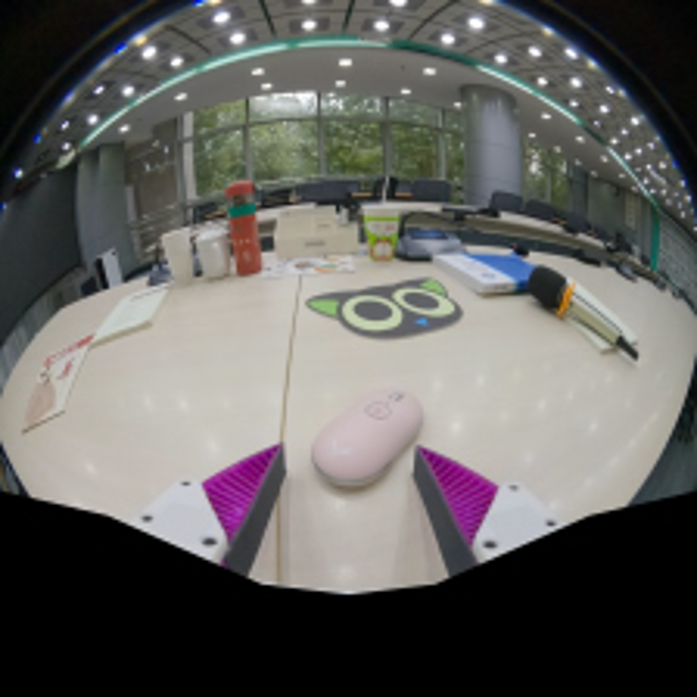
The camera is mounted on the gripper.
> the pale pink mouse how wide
0.053 m
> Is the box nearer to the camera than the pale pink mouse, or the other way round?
The pale pink mouse is closer to the camera.
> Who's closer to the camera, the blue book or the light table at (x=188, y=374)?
The light table is the nearer one.
